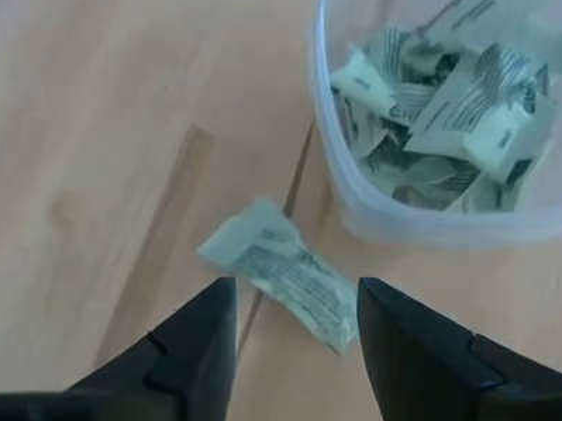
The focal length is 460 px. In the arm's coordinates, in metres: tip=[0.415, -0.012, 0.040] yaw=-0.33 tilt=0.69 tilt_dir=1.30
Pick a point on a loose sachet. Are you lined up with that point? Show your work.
Loose sachet: at (281, 271)
Going straight down, the gripper lands at: (301, 322)
Error right in the image: about -0.006 m
Error up in the image: about 0.016 m
Image right, in the arm's axes = (cos(yaw), sin(yaw)) = (cos(-0.33), sin(-0.33)) = (0.946, -0.324)
Image up, in the arm's axes = (-sin(yaw), cos(yaw)) = (0.324, 0.946)
Move = error right * image right + error up * image up = -0.006 * (0.946, -0.324) + 0.016 * (0.324, 0.946) = (0.000, 0.017) m
New position = tip + move = (0.415, -0.012) + (0.000, 0.017) = (0.415, 0.005) m
Distance to move = sqrt(0.000^2 + 0.017^2) = 0.017 m
Lined up (within 0.02 m)? 0.017 < 0.02, so yes
